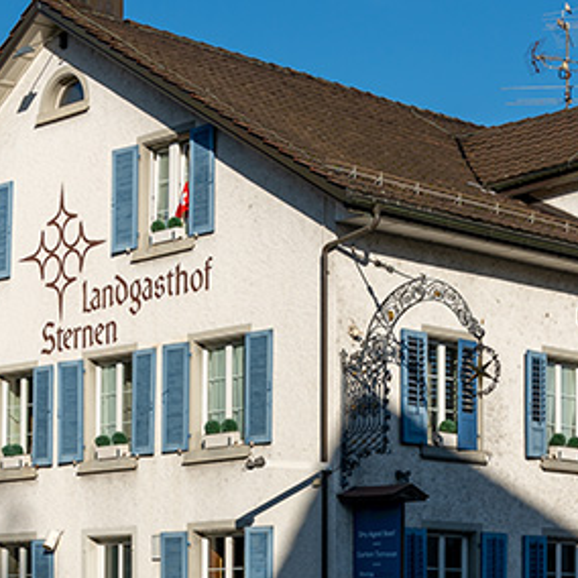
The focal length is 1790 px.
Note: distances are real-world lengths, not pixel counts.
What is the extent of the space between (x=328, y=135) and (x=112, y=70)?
3395 mm

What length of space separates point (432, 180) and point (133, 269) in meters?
4.44

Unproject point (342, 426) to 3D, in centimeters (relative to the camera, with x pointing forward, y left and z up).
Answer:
(2257, -68, -173)

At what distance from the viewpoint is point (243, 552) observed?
77.6ft

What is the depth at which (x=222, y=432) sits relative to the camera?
78.6ft

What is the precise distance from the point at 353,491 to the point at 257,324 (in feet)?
9.04

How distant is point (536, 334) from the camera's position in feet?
83.2

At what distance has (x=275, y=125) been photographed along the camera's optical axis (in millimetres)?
24901

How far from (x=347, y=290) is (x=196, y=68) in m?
5.64

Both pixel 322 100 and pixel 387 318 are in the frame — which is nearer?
pixel 387 318

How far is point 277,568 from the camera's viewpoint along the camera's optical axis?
22.8 meters

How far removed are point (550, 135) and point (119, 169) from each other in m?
6.94

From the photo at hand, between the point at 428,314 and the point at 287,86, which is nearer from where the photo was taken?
the point at 428,314

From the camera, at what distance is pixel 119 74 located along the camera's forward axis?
26.6 m

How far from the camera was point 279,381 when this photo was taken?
913 inches

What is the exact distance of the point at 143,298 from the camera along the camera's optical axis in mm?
25452

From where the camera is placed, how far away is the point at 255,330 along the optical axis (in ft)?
77.3

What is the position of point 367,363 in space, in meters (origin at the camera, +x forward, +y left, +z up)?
(22.74, -1.00, -0.94)

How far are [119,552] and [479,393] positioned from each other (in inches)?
228

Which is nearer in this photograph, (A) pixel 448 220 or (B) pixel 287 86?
(A) pixel 448 220

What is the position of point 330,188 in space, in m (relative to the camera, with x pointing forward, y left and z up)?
(22.20, -0.51, 1.23)
